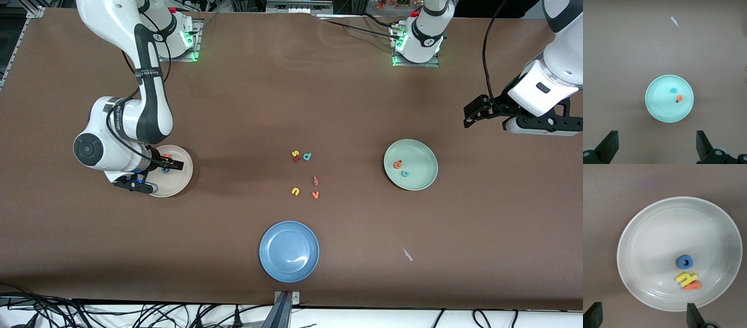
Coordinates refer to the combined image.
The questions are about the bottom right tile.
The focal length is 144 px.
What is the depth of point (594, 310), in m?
0.131
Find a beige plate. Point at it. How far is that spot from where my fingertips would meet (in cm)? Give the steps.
Where the fingertips would meet: pixel (645, 306), depth ≈ 16.4 cm
Beige plate: pixel (647, 238), depth ≈ 23.4 cm
Forward = object depth - fingertip depth = 23.4 - 16.4 = 7.0 cm
Right of the fingertips ≈ -0.2 cm
Down from the fingertips ≈ -8.5 cm
Total distance = √(forward² + right² + down²) = √(7.0² + (-0.2)² + (-8.5)²) = 11.0 cm
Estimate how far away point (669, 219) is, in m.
0.223
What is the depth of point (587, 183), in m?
0.211
